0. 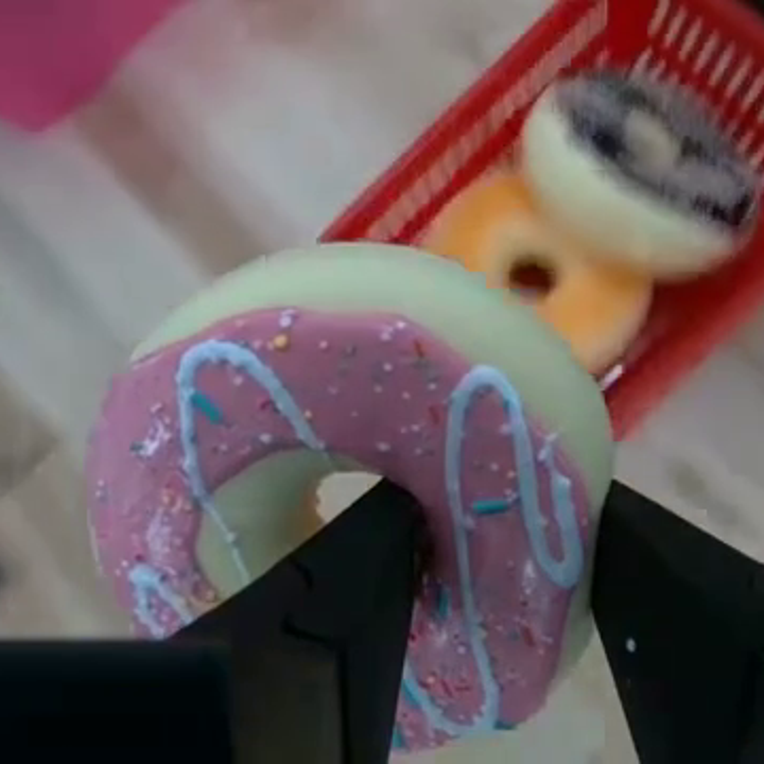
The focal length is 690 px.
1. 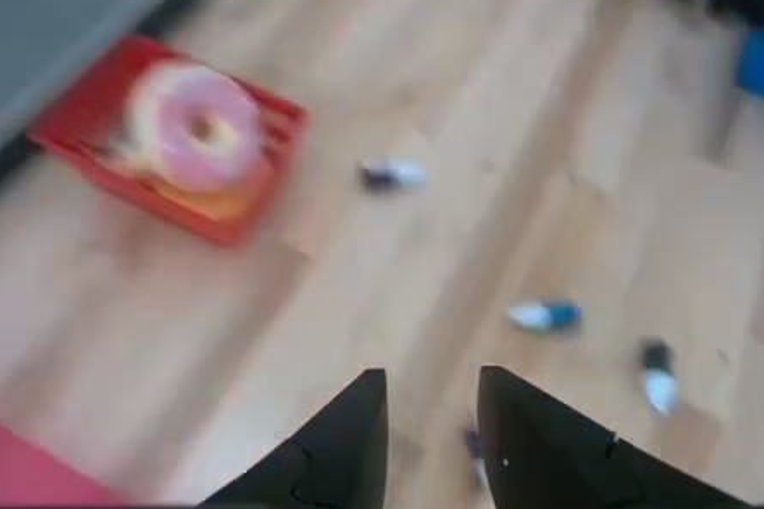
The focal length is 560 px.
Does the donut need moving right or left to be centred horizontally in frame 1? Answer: right
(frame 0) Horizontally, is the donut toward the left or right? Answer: right
